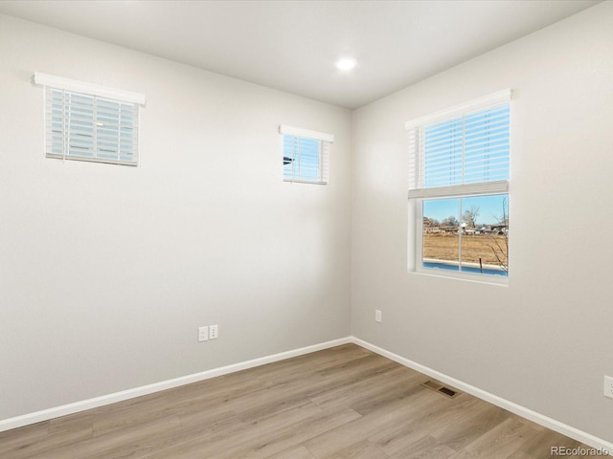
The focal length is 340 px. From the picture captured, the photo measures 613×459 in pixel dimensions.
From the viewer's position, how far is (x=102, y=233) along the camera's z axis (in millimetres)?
2518

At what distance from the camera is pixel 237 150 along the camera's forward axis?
10.2 feet

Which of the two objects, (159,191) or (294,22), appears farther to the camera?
(159,191)

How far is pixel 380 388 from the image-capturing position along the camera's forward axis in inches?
111

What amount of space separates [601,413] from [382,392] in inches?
54.2

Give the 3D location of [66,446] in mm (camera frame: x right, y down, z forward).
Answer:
(-1449, 1310, 2045)

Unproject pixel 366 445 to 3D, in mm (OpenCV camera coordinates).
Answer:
(369, 1333, 2090)

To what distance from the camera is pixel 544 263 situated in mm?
2291

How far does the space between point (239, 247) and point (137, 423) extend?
1.52 meters

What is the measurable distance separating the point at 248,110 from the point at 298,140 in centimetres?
60

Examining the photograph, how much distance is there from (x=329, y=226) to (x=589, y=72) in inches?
95.4

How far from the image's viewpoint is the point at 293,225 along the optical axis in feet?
11.4

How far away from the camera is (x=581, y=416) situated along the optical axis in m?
2.11

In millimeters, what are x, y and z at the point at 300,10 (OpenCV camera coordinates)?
(-39, -1373, 2115)

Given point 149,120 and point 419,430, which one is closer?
point 419,430

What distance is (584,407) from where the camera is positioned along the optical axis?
2.10 metres

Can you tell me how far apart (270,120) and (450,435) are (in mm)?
2933

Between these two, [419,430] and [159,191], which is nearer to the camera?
[419,430]

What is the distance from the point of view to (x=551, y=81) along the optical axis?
2.26 metres

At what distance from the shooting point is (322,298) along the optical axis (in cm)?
371

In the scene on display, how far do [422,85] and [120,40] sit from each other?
2.52m
